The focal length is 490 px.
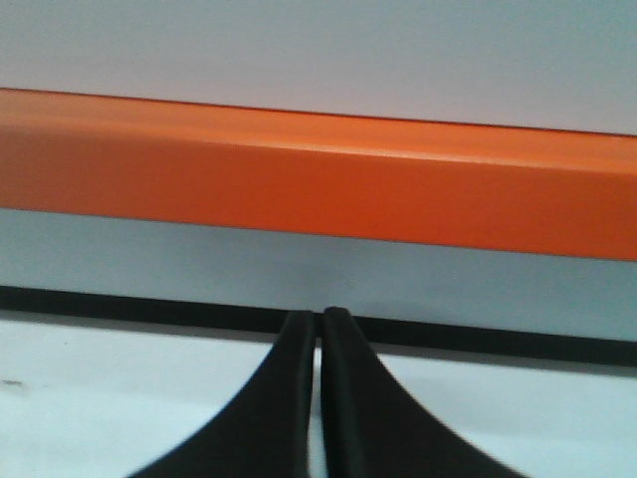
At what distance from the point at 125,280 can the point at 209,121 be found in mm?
69

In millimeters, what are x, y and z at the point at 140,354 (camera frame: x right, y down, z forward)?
(-59, 42, 158)

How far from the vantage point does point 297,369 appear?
0.273 feet

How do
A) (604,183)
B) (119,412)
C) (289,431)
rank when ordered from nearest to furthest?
1. (289,431)
2. (604,183)
3. (119,412)

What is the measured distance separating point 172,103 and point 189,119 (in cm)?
1.3

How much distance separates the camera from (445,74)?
129mm

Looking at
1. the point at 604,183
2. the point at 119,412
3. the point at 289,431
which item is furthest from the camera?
the point at 119,412

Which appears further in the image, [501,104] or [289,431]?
[501,104]

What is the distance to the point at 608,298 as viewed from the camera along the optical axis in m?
0.157

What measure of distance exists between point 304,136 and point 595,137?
78mm

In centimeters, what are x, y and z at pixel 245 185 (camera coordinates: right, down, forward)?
(-2.0, -0.9, 12.4)

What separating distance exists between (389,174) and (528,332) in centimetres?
8.6

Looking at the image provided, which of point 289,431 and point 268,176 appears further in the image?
point 268,176

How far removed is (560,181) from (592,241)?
20 mm

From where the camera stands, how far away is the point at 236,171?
4.82 inches

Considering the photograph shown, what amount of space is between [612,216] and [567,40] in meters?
0.045

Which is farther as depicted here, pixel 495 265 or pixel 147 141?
pixel 495 265

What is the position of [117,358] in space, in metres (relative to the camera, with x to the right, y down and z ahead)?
(-0.065, 0.043, 0.156)

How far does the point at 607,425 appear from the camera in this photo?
14.8 cm

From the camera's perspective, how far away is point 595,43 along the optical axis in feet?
0.403

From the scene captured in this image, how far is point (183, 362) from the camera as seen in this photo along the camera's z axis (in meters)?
0.156

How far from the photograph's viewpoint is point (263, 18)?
0.406 feet

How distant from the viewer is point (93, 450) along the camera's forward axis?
0.431 feet
